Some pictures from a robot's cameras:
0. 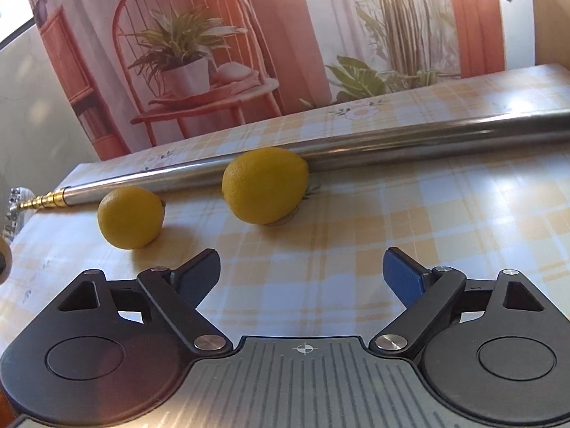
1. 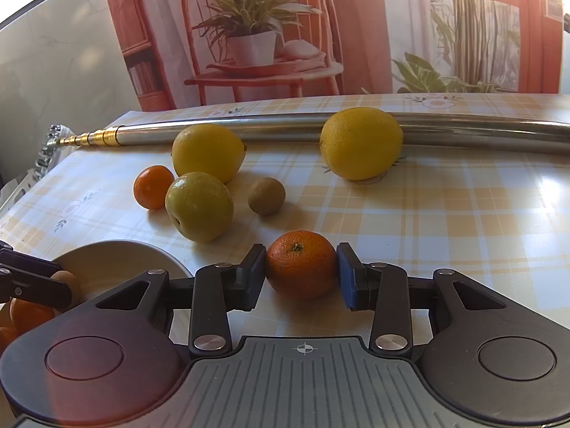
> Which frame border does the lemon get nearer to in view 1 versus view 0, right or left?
right
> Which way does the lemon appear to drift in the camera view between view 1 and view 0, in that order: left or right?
left
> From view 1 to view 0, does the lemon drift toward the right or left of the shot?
left
